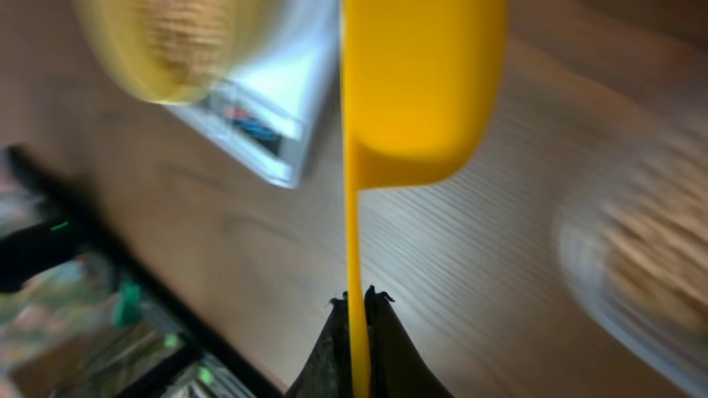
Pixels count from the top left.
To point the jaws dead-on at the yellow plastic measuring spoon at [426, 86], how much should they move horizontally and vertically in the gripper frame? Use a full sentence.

Aligning the claw with the yellow plastic measuring spoon at [426, 86] in the gripper's own frame takes 2.1 centimeters to the right and 5.8 centimeters up.

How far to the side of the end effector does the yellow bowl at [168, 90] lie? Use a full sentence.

The horizontal offset in the image from the tool tip to the yellow bowl at [168, 90] is 11.1 centimeters to the left.

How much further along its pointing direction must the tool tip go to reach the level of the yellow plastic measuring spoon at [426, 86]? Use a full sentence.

The forward offset of the yellow plastic measuring spoon at [426, 86] from the gripper's fingertips along the tool axis is 3.1 centimeters.

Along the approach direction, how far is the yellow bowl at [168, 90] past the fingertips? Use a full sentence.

Ignoring sideways offset, the yellow bowl at [168, 90] is ahead of the fingertips along the gripper's pointing direction by 15.0 centimeters.

